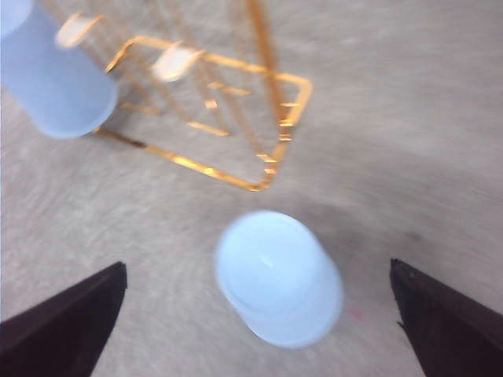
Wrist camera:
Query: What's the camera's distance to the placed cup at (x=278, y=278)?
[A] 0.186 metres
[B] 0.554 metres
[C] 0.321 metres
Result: A
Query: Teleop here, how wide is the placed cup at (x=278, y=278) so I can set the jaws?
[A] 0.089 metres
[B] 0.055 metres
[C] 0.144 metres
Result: B
